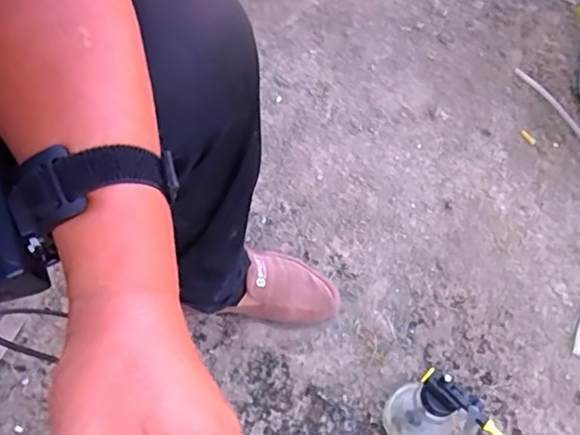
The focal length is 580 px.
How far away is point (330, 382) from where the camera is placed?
758 mm

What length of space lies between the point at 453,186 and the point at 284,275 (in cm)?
34.8

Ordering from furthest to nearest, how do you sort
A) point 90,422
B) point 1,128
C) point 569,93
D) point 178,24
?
point 569,93
point 178,24
point 1,128
point 90,422

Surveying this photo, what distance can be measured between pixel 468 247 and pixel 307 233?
0.247 m

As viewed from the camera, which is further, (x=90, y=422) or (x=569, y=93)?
(x=569, y=93)

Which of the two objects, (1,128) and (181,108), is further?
(181,108)

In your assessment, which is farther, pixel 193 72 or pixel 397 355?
pixel 397 355

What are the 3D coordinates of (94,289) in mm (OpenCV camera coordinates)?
(-89, 33, 265)

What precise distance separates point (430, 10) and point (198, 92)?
91.9cm

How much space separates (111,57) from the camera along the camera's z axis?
312mm

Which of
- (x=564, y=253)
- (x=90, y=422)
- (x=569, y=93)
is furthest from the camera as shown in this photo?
(x=569, y=93)

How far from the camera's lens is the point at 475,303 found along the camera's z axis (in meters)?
0.828

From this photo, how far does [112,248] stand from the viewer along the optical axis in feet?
0.897

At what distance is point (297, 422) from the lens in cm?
73.5

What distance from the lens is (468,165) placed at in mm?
972

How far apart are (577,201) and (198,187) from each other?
0.690 meters

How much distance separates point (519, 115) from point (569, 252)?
0.923 ft

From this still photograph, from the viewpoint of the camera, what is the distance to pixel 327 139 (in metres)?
1.005

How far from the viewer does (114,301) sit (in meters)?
0.260

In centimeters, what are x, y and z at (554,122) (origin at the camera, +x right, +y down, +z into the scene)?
(47.1, -16.8, 102.1)

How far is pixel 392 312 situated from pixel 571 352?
0.814 ft

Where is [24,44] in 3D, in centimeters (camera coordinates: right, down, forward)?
(-13.5, -8.9, 29.9)

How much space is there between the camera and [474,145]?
993mm
